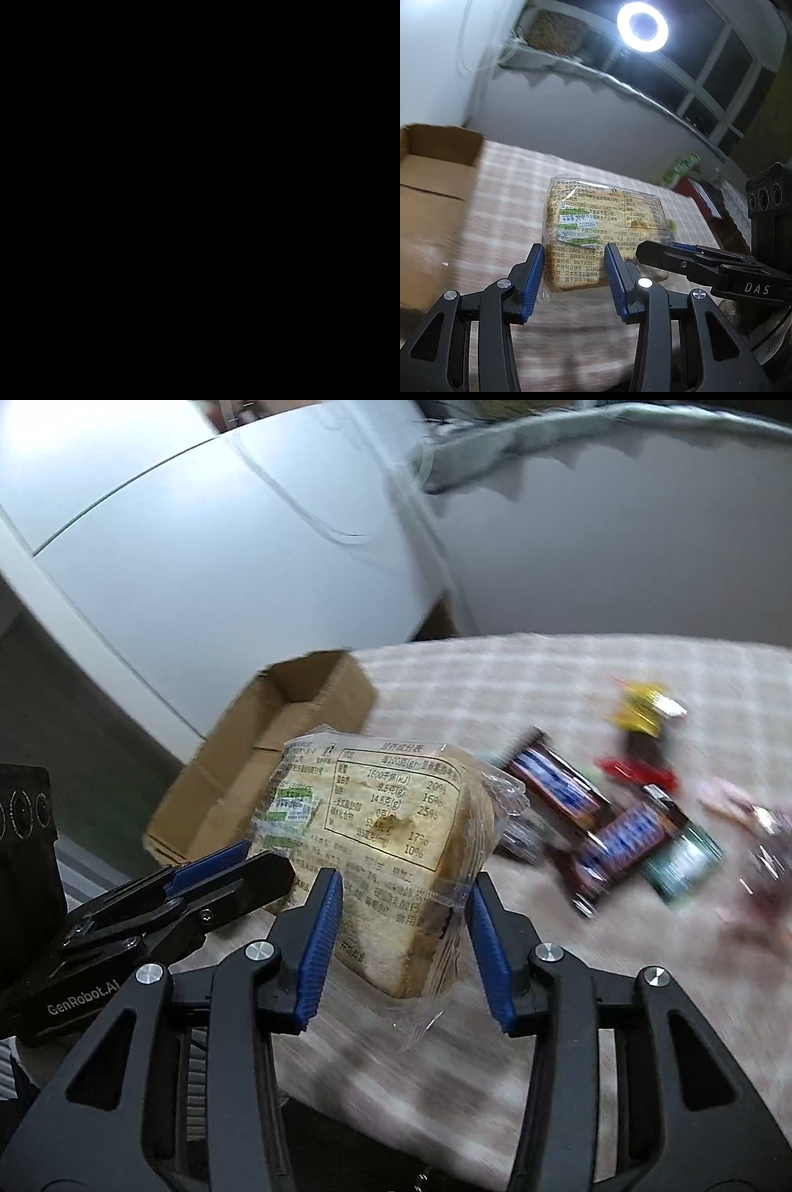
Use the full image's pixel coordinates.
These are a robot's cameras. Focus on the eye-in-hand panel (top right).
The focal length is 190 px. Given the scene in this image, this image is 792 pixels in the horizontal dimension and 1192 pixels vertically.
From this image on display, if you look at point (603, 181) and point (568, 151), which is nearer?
point (603, 181)

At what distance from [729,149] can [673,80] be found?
1.25 m

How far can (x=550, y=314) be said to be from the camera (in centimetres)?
16.4

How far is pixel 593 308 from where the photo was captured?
0.628ft

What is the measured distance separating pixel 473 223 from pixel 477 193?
0.05 m

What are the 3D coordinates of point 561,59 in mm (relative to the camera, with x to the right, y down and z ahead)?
(-113, -517, 553)

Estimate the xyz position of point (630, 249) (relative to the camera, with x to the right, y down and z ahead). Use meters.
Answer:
(0.028, 0.042, 0.143)

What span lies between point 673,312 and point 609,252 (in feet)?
0.18

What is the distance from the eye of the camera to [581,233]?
12.6 centimetres

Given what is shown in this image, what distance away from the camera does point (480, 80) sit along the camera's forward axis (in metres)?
0.50

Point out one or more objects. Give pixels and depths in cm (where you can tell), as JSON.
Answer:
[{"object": "open cardboard box", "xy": [412, 193]}, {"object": "packaged sliced bread", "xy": [602, 229], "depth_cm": 13.7}, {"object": "checked tablecloth", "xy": [506, 193], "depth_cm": 25.7}, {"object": "ring light", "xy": [642, 27]}]

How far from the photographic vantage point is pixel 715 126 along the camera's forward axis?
71.04 inches

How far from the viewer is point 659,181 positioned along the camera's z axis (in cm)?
113.7

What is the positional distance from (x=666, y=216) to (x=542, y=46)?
1.27 meters

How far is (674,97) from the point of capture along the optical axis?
59.06 inches

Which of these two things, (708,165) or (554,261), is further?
(708,165)

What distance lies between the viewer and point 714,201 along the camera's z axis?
1.01 meters

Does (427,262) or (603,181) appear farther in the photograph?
(603,181)
